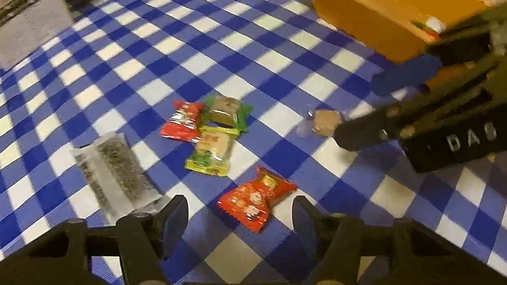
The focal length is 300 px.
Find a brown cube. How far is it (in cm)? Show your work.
Pixel: (324, 121)
Endpoints: (327, 109), (327, 137)
Apparent span = 137 - 109 = 28 px
Physical span ≈ 2.3 cm
Distance from the camera = focal length * physical span / apparent span = 300 * 2.3 / 28 = 24.6 cm
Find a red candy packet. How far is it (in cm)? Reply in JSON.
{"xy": [256, 198], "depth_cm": 19.3}
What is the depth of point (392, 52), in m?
0.283
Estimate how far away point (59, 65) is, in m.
0.331
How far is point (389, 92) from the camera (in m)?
0.196
